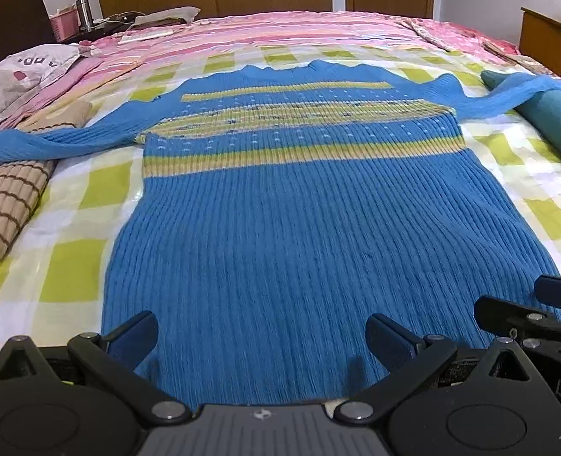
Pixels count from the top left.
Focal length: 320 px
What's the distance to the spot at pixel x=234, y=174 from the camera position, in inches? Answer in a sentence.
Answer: The spot at pixel x=234, y=174 appears at a camera distance of 10.9 inches.
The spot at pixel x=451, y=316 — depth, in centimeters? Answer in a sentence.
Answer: Measured from the camera, the spot at pixel x=451, y=316 is 17.4 centimeters away.
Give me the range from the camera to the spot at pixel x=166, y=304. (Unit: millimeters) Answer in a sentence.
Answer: The spot at pixel x=166, y=304 has a depth from the camera of 187 millimeters.
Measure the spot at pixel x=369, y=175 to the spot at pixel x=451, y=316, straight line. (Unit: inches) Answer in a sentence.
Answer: From the spot at pixel x=369, y=175 to the spot at pixel x=451, y=316 it is 5.5 inches.
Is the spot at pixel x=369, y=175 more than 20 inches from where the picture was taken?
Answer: no
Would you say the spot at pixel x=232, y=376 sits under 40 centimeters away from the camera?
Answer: yes
